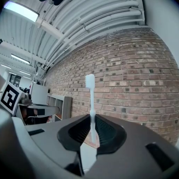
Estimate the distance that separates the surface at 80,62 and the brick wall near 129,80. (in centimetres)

I get 77.8 centimetres.

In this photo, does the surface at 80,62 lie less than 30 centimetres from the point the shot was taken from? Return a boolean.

false

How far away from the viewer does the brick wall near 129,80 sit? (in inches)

Depth: 15.5 inches.

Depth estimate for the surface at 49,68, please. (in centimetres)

Roughly 246.8 centimetres.

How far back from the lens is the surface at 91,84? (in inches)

Approximately 4.1 inches.

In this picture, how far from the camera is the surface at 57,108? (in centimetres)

The depth is 16.6 centimetres.

